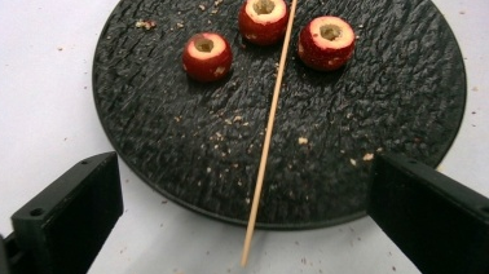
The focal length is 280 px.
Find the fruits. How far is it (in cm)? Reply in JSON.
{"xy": [207, 56], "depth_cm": 15.7}
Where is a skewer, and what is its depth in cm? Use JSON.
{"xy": [268, 128], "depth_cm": 15.3}
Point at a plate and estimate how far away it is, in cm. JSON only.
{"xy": [361, 109], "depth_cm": 15.7}
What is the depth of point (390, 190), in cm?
8.5
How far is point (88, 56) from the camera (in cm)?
19.8
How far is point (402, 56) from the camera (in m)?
0.17
